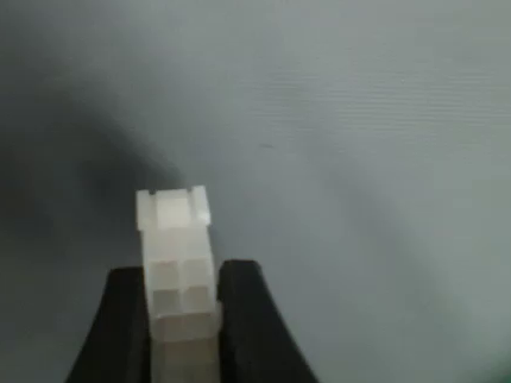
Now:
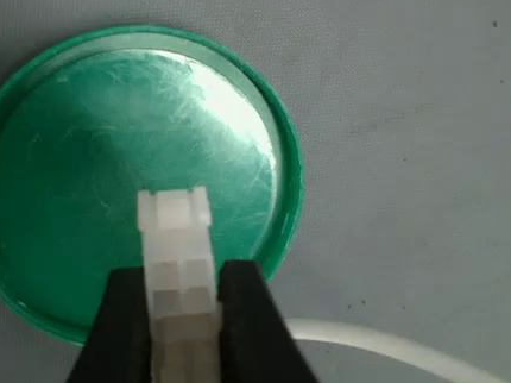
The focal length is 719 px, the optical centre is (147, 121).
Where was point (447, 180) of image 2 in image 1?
out of view
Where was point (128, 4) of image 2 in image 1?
out of view
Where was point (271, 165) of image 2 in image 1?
out of view
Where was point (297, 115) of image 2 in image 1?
out of view
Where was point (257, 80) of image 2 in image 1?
out of view
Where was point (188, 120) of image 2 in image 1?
out of view
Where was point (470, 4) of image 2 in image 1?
out of view
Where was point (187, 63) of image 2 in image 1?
out of view
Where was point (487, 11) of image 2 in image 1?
out of view
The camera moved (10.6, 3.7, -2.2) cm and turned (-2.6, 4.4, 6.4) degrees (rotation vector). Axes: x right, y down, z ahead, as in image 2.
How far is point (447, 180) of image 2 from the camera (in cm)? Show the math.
Same point in image 1: out of view, so can't triangulate
Depth by eye ~ 19.3 cm
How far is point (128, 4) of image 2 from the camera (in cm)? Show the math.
Same point in image 1: out of view, so can't triangulate
Depth by eye ~ 17.2 cm
